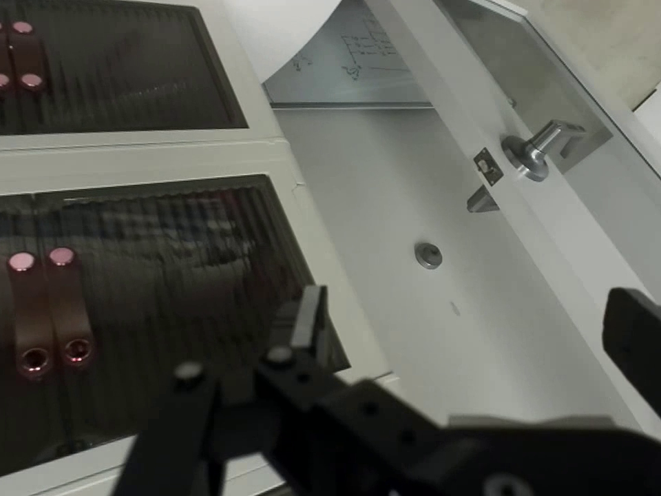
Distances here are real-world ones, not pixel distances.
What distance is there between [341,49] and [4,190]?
0.81 meters

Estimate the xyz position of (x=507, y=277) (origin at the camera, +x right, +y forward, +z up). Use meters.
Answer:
(0.344, 0.962, -0.057)

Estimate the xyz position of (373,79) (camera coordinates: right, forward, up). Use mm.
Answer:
(94, 1091, 365)

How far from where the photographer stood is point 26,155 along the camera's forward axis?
43.9 cm

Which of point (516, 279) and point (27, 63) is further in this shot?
point (516, 279)

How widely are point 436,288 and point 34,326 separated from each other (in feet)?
2.14

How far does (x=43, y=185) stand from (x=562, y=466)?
44.8cm

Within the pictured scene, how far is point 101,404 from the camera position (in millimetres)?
350

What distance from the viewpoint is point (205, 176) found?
485 mm

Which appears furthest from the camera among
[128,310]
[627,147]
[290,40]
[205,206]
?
[627,147]

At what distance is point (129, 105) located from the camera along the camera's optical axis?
1.683 ft

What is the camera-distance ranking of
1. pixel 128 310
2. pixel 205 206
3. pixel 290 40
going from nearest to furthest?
pixel 128 310, pixel 205 206, pixel 290 40

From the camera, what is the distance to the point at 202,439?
91 mm

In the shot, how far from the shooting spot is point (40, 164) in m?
0.44

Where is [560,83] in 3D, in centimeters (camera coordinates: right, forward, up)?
(57.5, 122.3, 41.3)

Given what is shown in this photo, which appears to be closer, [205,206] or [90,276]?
[90,276]

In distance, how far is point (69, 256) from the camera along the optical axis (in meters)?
0.39

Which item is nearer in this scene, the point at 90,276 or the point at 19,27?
the point at 90,276

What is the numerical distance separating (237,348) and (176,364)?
0.05 m

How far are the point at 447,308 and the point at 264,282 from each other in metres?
0.50

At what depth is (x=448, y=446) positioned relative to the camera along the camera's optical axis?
0.271ft

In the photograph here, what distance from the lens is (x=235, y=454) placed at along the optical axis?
0.12 meters

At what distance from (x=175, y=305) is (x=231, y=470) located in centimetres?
13.4
